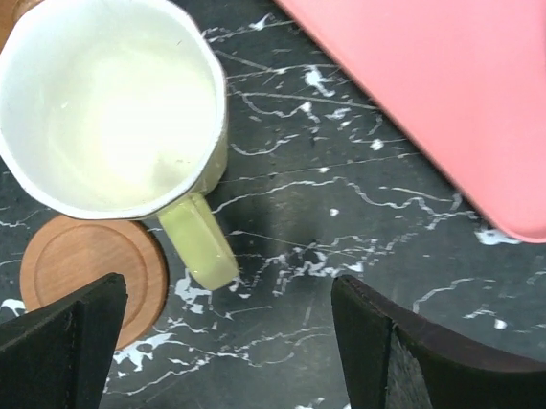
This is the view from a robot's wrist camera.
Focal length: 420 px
Q: Is the pink tray @ (x=457, y=62) on the left or right of the gripper as seen in the photo?
A: Right
